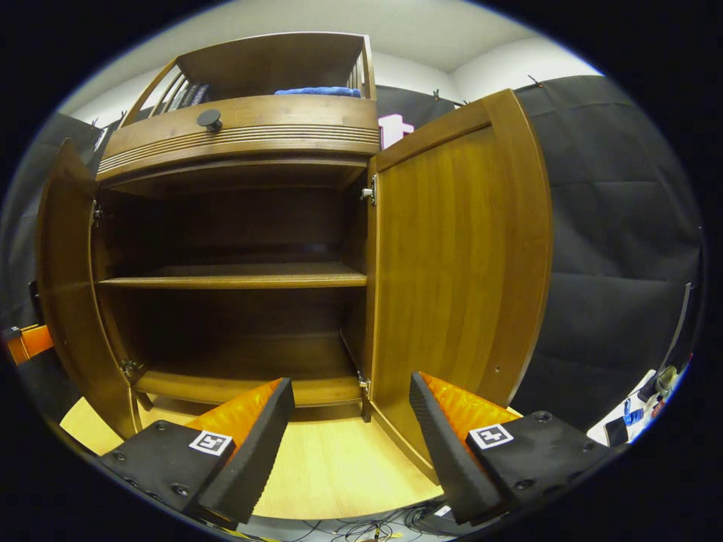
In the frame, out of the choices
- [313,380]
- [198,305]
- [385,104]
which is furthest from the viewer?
[385,104]

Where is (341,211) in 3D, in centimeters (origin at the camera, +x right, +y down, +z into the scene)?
(-5.6, -19.5, 67.6)

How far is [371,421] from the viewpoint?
18.59 inches

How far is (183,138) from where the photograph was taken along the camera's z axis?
0.846ft

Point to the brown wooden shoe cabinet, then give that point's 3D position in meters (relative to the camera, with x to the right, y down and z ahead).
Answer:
[238,135], at (-0.189, -0.246, 0.287)

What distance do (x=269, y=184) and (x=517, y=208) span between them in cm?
55.8

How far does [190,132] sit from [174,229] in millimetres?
434

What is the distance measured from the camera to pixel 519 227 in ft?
0.468

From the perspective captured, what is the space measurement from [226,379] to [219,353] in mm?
154

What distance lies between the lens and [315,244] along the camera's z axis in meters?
0.708

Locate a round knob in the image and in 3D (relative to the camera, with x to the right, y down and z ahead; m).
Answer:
(209, 118), at (-0.222, -0.266, 0.237)

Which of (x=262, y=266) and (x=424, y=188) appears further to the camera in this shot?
(x=262, y=266)

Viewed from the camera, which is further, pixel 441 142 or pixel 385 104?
pixel 385 104

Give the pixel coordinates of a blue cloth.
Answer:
(318,90)

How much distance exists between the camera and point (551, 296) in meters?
0.713

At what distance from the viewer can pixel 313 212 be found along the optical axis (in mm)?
692

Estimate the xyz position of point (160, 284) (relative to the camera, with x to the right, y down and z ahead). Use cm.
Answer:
(-32.6, 2.3, 29.1)

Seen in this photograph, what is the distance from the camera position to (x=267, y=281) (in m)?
0.361

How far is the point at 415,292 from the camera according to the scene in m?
0.285

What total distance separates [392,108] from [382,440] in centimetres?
146.1
